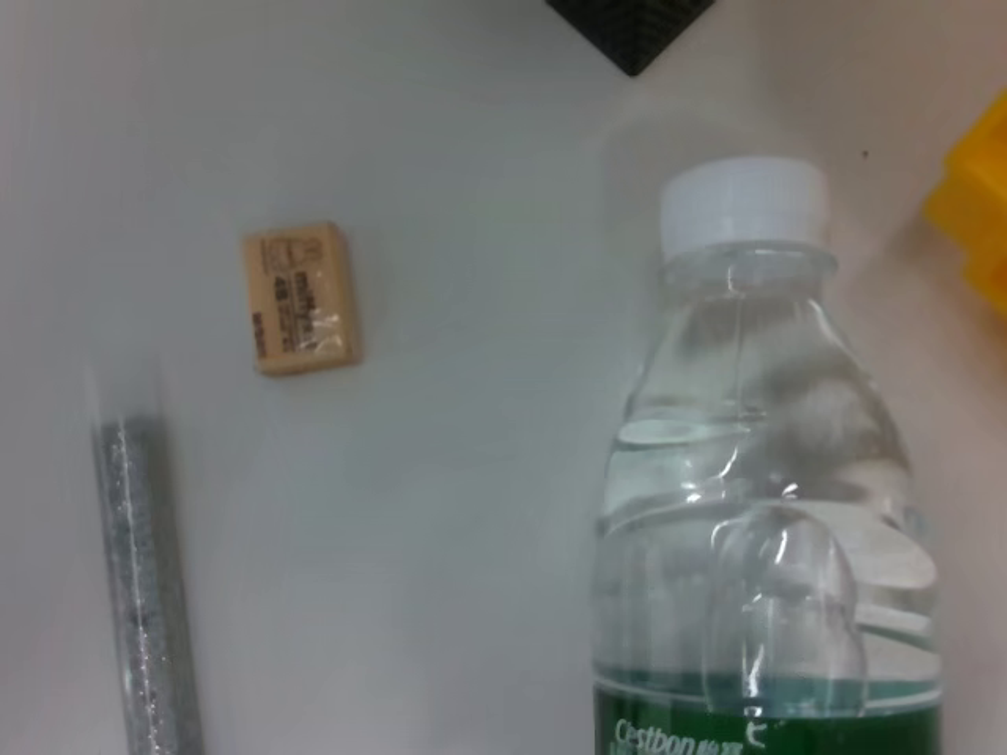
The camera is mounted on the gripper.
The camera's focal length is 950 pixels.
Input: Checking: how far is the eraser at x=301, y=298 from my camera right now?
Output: about 21.2cm
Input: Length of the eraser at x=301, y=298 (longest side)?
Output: about 3.3cm
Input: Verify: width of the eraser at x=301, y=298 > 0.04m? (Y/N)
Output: N
